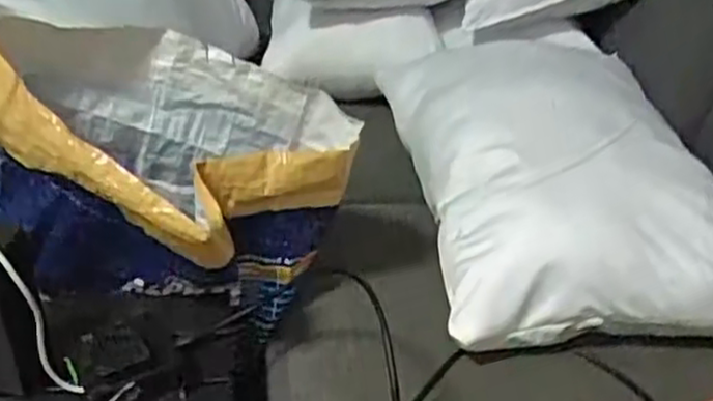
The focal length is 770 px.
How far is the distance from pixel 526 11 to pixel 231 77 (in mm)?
487

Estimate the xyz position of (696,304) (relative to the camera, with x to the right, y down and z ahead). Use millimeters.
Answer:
(297, 92, 705)

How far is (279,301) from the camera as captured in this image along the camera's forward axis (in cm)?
72.7

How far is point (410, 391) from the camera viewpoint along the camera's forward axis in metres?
0.810

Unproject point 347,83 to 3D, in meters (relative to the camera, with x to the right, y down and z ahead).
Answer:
(-0.015, -0.173, 1.172)

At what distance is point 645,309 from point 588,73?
16.93 inches

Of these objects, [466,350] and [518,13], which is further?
[518,13]

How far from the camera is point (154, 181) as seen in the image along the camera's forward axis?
2.705ft

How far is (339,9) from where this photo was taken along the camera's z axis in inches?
42.99

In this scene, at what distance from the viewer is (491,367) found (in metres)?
0.686

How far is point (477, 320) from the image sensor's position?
0.679 m

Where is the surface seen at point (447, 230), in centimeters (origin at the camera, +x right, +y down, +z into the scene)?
(8.6, 3.0, 75.8)

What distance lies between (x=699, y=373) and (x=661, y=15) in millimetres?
532

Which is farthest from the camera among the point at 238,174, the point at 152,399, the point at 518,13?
the point at 518,13

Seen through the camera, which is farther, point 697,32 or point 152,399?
point 697,32

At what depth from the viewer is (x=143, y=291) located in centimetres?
69.5

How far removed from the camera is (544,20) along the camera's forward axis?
1.066 metres

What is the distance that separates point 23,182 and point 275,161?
0.210m

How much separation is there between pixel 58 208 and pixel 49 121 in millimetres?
86

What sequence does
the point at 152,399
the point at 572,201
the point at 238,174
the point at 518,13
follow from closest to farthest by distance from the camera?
the point at 152,399 < the point at 238,174 < the point at 572,201 < the point at 518,13

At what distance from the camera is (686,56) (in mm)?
1083

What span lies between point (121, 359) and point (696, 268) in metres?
0.505

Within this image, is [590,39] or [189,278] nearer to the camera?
[189,278]
